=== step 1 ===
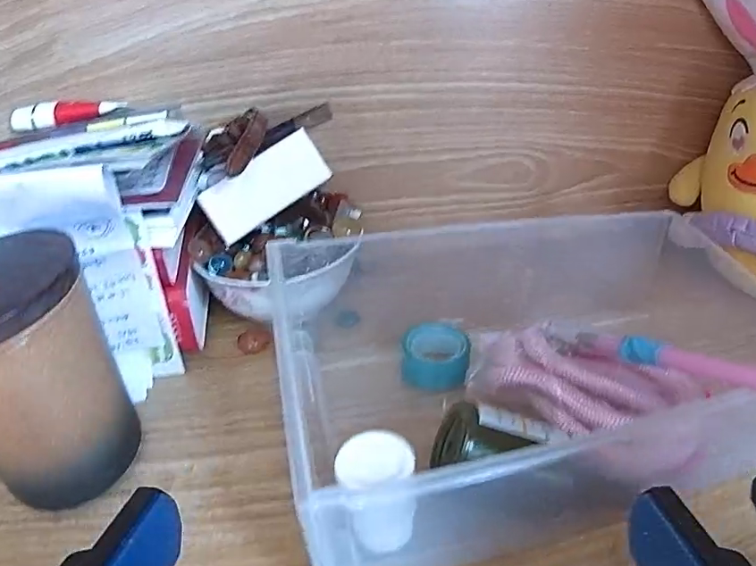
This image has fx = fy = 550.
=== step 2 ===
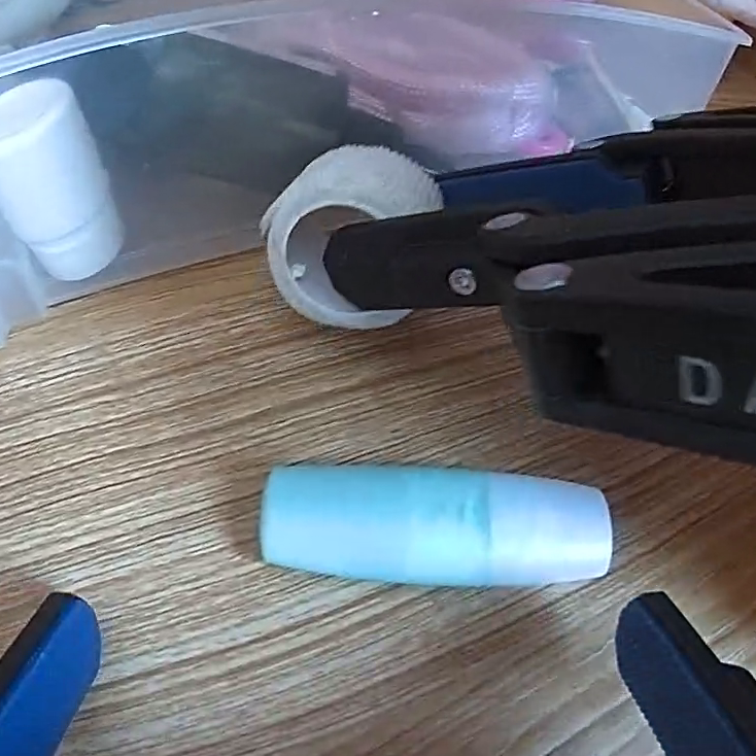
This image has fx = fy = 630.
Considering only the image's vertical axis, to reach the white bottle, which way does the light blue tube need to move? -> Up.
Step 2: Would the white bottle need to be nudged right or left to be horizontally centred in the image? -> Right.
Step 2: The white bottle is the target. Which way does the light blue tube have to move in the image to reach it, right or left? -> Left.
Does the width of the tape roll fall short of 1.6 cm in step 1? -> No.
